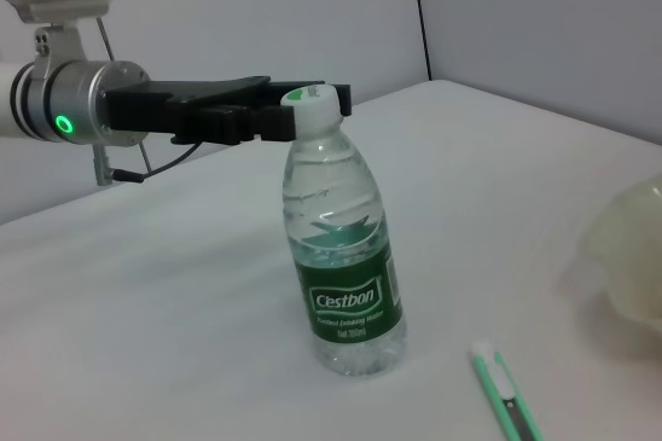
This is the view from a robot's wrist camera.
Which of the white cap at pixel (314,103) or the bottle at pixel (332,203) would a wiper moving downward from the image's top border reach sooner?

The white cap.

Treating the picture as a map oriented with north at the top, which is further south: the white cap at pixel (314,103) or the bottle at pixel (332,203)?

The bottle.

